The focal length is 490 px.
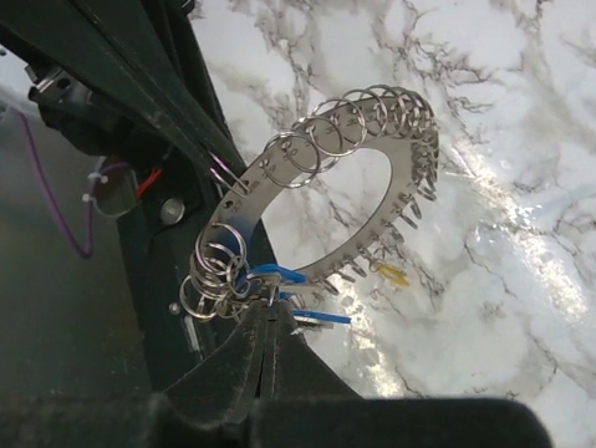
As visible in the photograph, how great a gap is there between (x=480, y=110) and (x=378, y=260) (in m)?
0.146

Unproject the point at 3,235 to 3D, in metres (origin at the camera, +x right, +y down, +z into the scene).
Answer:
(-0.390, 0.016, 0.634)

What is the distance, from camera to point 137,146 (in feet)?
1.635

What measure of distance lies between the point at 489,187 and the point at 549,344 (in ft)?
0.398

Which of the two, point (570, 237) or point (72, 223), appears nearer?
point (570, 237)

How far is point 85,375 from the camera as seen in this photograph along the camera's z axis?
0.496m

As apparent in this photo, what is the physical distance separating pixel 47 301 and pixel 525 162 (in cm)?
51.6

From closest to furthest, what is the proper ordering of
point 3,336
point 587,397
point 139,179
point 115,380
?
1. point 587,397
2. point 115,380
3. point 139,179
4. point 3,336

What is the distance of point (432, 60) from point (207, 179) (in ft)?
0.802

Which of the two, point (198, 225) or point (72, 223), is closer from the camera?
point (198, 225)

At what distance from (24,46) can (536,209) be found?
0.329m

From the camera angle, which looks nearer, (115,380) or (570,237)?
(570,237)

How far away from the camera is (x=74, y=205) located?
1.927ft

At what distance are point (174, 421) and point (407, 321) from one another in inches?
13.69

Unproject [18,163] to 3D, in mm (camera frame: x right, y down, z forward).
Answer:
(-388, -83, 670)

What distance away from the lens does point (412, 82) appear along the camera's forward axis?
0.432 metres

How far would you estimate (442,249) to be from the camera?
37.5cm

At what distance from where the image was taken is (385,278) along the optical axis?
1.273 feet

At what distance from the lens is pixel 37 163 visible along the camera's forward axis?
644mm

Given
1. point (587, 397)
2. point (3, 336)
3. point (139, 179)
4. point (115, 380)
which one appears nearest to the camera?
point (587, 397)

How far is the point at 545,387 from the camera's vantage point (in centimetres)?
31.6

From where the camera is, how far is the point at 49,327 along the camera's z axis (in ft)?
1.778

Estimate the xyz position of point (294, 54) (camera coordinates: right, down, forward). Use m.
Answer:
(-0.004, -0.173, 0.505)
